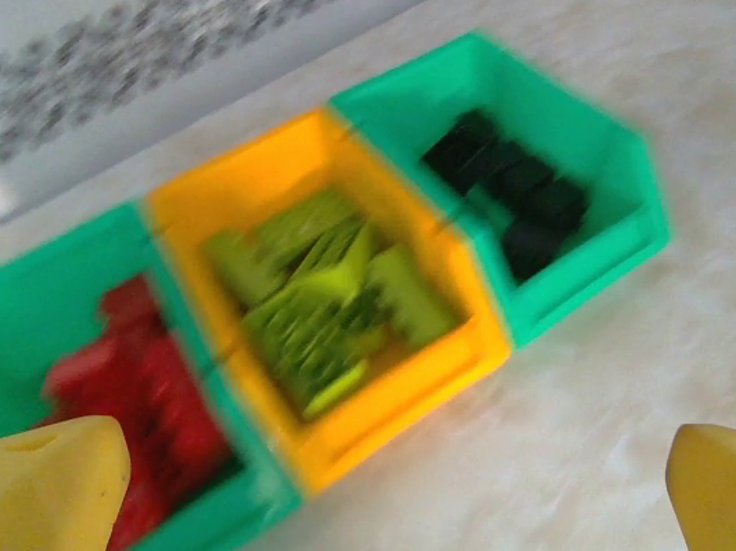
Of the red bricks at (151, 385) and the yellow bin at (422, 378), the one closer to the gripper's fingertips is the yellow bin.
Measured along the approach axis, the fingertips are short of the lime bricks at (325, 295) by 18.3 centimeters.
Relative to the end effector, the lime bricks at (325, 295) falls on the left.
